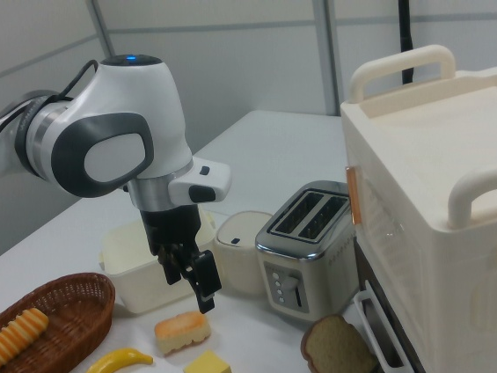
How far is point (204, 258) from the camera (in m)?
0.67
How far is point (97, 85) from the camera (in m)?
0.57
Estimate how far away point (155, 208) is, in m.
0.65
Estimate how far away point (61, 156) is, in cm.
53.7
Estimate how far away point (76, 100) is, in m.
0.56
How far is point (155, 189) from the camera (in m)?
0.63
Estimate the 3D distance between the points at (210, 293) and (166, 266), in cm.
11.8
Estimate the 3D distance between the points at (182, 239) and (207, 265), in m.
0.04
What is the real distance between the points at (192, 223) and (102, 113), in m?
0.19
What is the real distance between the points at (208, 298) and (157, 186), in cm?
18.1
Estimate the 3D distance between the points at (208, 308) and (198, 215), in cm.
13.0
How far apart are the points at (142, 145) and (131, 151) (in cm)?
1.6
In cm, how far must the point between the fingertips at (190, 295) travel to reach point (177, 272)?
4.6
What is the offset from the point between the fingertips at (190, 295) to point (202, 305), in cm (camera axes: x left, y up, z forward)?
-2.1, -0.7, -4.8
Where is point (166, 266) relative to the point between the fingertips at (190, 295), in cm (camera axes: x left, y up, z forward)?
3.6, 4.1, 1.1
